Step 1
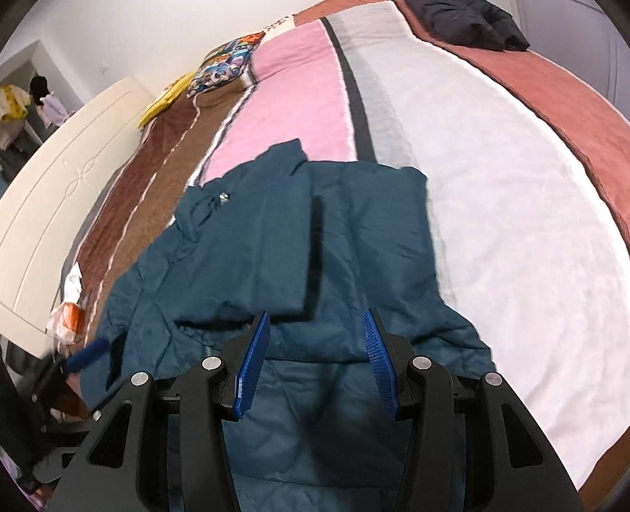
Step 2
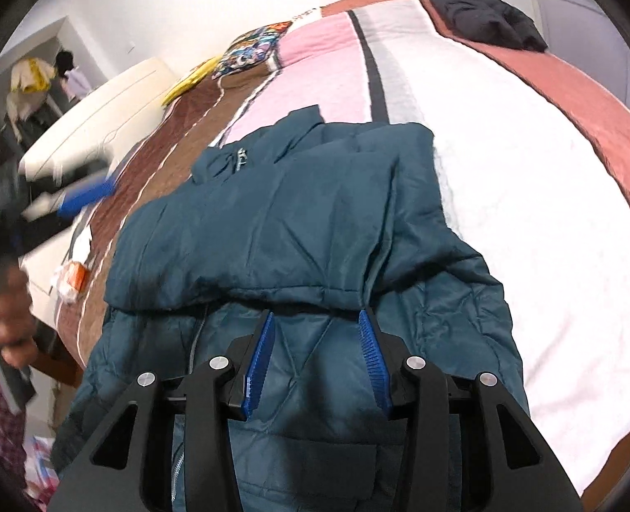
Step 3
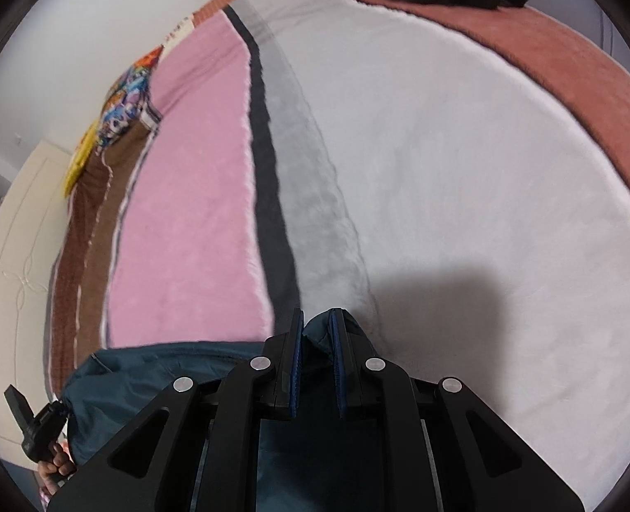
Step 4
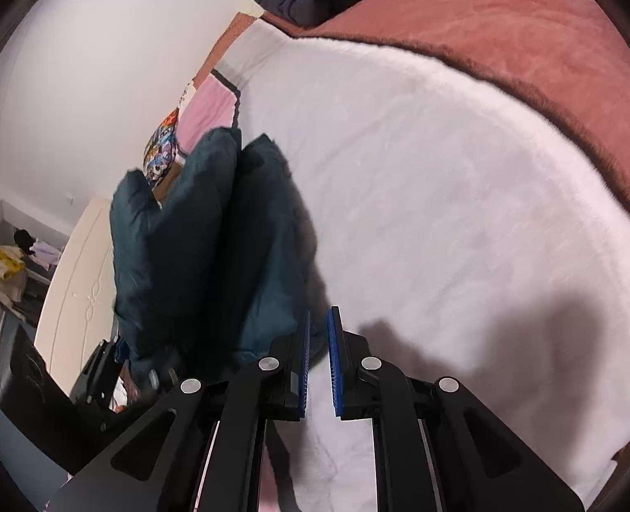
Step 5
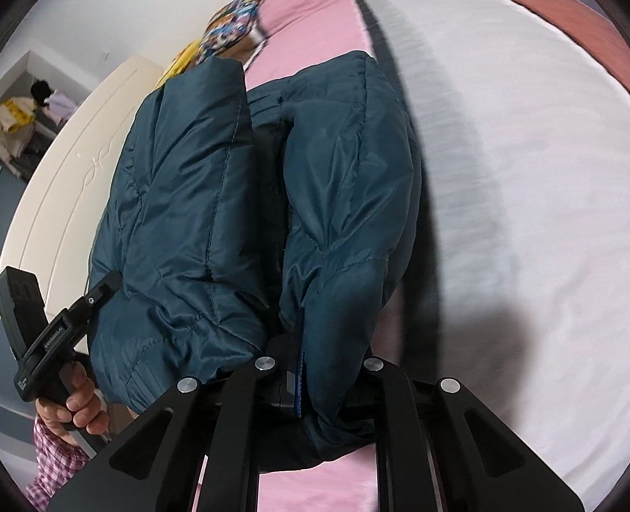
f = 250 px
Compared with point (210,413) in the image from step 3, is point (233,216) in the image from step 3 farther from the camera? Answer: yep
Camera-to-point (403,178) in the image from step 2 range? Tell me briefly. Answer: Roughly 20.7 centimeters.
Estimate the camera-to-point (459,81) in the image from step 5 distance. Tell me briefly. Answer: Approximately 17.9 centimeters.
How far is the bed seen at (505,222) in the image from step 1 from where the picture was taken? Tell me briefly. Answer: It's roughly 20.2 centimeters from the lens.
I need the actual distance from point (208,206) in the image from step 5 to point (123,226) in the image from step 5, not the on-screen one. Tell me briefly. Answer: About 10.5 centimeters apart.
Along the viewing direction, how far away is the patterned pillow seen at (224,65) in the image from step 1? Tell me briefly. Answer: 85.8 centimeters.
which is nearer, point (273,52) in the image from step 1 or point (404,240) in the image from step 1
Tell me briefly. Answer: Looks like point (404,240) in the image from step 1.
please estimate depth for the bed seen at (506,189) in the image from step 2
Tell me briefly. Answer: Approximately 19.0 centimeters.
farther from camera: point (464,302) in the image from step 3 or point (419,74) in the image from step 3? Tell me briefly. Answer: Point (419,74) in the image from step 3 is farther.
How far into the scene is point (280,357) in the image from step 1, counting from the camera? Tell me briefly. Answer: Roughly 20.6 centimeters.
